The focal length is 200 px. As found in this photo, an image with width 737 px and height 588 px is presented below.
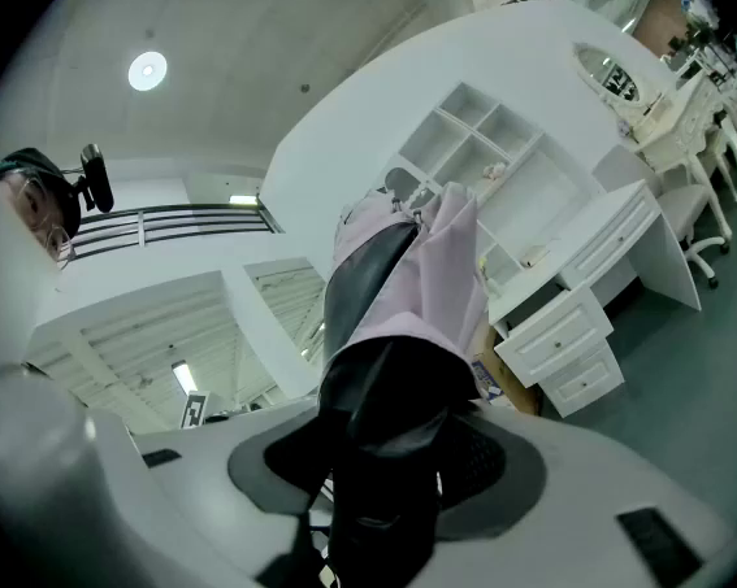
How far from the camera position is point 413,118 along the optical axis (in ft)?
4.237

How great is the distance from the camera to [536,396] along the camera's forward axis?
3.235ft

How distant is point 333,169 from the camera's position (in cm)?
188.0

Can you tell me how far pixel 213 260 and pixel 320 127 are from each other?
6.000 feet

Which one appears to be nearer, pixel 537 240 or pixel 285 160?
pixel 537 240

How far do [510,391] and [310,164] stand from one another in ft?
9.167

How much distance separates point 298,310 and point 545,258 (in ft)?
13.129

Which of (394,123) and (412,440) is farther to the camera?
(394,123)

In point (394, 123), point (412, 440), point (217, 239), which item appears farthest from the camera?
point (217, 239)

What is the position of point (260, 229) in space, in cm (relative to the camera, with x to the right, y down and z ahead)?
(-154.3, -92.6, 255.8)

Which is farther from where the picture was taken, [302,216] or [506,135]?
[302,216]

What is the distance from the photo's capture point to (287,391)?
4.684 ft

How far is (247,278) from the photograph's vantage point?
5.682 ft

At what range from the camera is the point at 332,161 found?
73.37 inches

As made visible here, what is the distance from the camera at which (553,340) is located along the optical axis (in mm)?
526

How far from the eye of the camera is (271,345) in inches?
59.12

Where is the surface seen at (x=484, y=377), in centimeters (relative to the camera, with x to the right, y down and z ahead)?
(59.9, 43.5, 87.6)

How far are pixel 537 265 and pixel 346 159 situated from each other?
1.910m

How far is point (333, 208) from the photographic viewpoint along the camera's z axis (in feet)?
6.585

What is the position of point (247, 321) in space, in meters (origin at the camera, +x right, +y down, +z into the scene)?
(-1.046, 0.231, 1.551)

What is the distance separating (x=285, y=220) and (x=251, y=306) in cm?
143.2

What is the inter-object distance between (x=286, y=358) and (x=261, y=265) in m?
1.100

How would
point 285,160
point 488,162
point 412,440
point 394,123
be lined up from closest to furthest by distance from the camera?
point 412,440 → point 488,162 → point 394,123 → point 285,160
